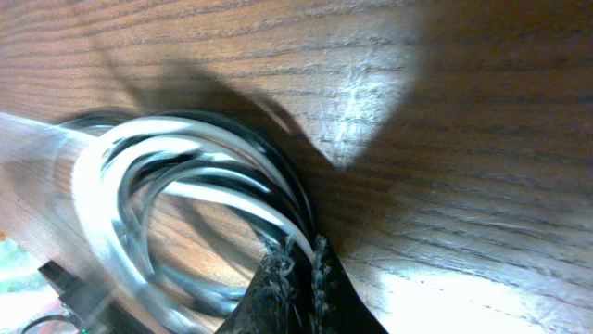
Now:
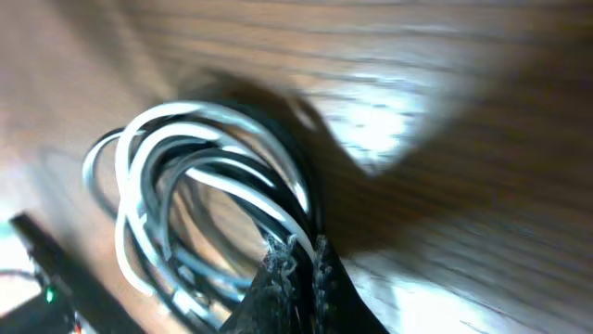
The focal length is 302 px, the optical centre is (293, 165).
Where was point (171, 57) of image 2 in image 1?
[115, 88]
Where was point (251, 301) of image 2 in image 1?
on the gripper
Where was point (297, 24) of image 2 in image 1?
[203, 32]
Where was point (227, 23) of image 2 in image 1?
[148, 45]
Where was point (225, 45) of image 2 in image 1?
[153, 67]
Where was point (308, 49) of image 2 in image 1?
[218, 53]
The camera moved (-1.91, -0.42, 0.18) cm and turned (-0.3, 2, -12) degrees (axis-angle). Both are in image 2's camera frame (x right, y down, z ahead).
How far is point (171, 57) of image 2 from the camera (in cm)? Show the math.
Same point in image 1: (115, 88)
Lens distortion: small
Corrected for the turn = (115, 88) rotated by (0.3, -2, 12) degrees = (121, 47)
Parallax in x = 121 - 171 = -50 px
Pixels from centre = 121 - 293 = -172 px
Depth = (focal length * move right - pixels from centre * move ahead) / parallax = (302 * (-1.91) - (-172) * 0.18) / (-50) = (-576.82 - (-30.96)) / (-50) = -545.86 / (-50) = 10.9 cm
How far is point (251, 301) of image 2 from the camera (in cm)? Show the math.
Same point in image 1: it moves with the camera, so can't triangulate
Depth by eye ≈ 6.4 cm
